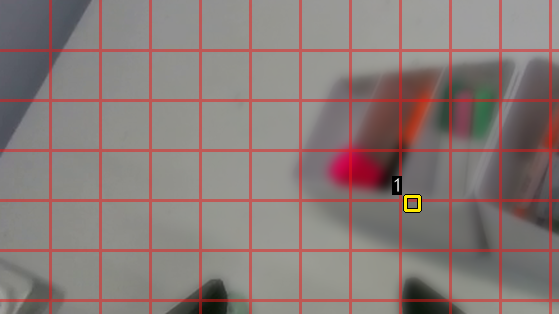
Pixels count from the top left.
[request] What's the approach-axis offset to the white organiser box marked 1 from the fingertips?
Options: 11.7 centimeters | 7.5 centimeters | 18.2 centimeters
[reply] 11.7 centimeters
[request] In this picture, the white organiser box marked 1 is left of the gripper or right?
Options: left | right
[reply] right
